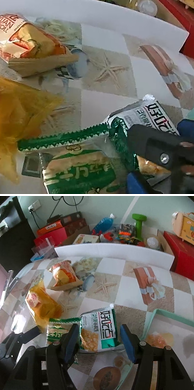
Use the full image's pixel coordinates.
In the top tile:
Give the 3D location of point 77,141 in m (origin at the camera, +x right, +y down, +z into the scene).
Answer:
(-0.013, 0.030, 0.124)

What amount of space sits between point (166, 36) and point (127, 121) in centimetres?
23.8

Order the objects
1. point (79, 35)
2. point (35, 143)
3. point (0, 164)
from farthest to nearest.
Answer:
point (79, 35), point (35, 143), point (0, 164)

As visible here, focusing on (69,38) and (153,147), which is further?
(69,38)

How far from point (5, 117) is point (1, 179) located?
0.046 meters

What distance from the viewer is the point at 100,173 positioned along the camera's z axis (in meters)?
0.110

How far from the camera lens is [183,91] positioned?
23.1 cm

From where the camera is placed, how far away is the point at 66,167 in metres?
0.104

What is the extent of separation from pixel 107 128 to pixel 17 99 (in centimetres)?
6.9

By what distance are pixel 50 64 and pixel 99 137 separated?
7.8 cm

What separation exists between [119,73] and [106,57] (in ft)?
0.086

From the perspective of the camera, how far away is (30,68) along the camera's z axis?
0.491ft

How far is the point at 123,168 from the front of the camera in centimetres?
12.5

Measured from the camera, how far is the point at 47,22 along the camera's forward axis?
0.231 meters

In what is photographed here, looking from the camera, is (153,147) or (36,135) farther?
(36,135)

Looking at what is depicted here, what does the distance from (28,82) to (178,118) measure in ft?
0.538

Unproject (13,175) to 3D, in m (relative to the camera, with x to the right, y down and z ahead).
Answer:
(-0.050, 0.047, 0.098)

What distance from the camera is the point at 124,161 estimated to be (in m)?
0.127

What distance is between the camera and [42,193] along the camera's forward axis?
0.353 ft

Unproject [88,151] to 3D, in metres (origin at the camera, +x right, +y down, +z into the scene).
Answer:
(-0.005, 0.035, 0.117)

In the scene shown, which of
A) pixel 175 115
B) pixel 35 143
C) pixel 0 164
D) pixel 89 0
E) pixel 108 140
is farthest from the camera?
pixel 89 0

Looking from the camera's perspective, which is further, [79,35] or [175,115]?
[79,35]

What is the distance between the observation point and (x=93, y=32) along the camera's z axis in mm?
247
